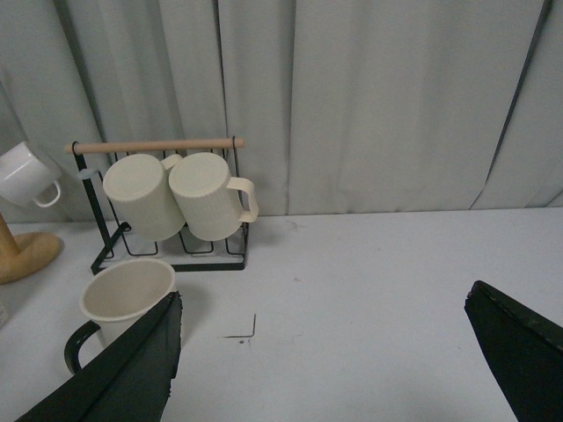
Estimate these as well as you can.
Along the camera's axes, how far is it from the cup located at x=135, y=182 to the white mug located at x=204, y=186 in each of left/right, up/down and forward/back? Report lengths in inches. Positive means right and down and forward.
3.3, 0.2, -0.1
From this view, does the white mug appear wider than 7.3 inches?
no
